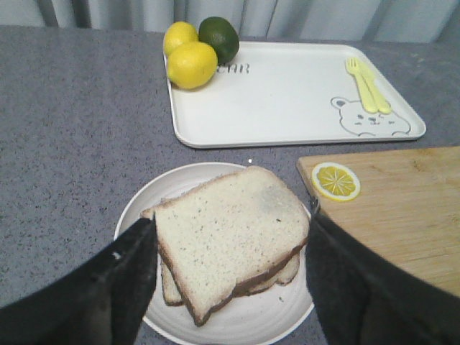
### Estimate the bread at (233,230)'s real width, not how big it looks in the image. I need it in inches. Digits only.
5.4

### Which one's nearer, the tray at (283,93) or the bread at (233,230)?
bread

